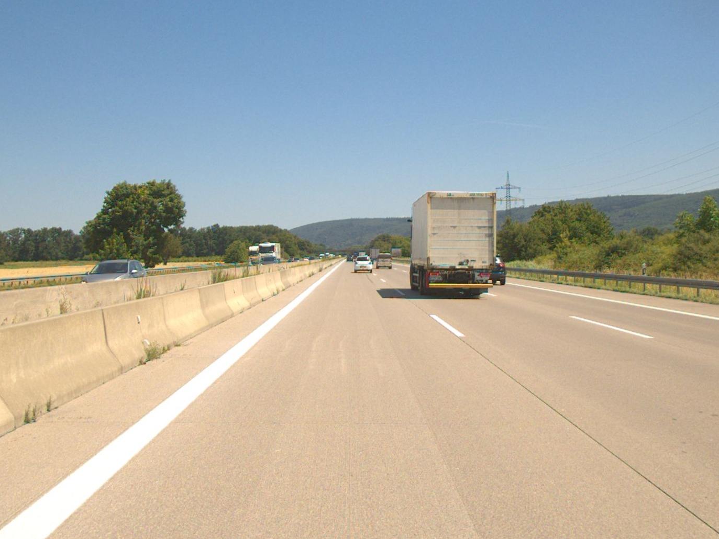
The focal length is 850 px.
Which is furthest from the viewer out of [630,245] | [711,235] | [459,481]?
[630,245]

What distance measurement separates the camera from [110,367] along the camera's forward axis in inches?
418

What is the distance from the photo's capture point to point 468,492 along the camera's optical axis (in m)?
5.58

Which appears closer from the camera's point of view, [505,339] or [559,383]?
[559,383]

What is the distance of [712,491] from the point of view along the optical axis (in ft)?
18.7

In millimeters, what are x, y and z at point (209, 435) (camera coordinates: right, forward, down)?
(-1275, 7253, 1348)

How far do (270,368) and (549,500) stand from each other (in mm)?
6653

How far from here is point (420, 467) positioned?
20.4 feet

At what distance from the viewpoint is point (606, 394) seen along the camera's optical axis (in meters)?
9.47

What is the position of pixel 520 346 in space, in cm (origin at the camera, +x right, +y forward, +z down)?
(276, 1456, 127)

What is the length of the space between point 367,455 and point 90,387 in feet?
14.3

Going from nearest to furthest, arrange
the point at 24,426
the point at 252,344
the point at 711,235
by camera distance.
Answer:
1. the point at 24,426
2. the point at 252,344
3. the point at 711,235

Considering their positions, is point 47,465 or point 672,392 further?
point 672,392

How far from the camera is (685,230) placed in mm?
57759

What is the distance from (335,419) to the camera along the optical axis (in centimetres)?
804

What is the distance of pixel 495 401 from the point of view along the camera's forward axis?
29.8 ft

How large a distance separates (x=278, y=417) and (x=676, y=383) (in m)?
5.16

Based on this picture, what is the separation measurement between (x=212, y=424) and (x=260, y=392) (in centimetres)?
182

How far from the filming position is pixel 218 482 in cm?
582

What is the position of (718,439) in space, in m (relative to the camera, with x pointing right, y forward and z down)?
(3.05, 7.19, 1.38)

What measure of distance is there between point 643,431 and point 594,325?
469 inches

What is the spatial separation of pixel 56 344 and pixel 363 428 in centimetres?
364

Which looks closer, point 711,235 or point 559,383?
point 559,383
